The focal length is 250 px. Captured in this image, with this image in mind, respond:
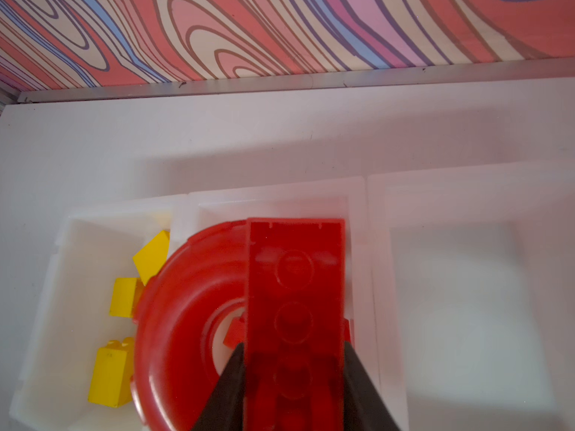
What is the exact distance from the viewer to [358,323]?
128mm

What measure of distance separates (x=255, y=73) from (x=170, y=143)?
0.135 m

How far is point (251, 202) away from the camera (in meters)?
0.164

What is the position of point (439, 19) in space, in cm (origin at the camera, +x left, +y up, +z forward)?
(-13.6, 16.4, 22.4)

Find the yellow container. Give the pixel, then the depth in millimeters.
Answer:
(71, 244), 205 millimeters

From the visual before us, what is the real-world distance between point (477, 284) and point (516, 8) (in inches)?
8.42

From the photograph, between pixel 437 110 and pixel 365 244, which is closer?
pixel 365 244

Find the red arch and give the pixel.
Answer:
(293, 293)

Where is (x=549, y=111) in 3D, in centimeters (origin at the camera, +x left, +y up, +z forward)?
(-21.4, 8.0, 20.5)

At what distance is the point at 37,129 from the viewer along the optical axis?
38.9 cm

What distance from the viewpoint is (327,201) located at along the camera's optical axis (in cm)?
15.5

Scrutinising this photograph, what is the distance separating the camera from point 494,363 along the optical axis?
6.68 inches

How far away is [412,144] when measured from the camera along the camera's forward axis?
0.746 feet

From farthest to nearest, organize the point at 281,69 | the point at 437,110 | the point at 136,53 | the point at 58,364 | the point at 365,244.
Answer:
the point at 136,53
the point at 281,69
the point at 437,110
the point at 58,364
the point at 365,244

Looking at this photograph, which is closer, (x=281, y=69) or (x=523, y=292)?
(x=523, y=292)

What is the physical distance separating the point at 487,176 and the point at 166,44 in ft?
1.157

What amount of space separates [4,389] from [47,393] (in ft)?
0.574

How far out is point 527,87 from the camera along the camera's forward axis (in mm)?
215

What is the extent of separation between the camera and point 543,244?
6.36 inches
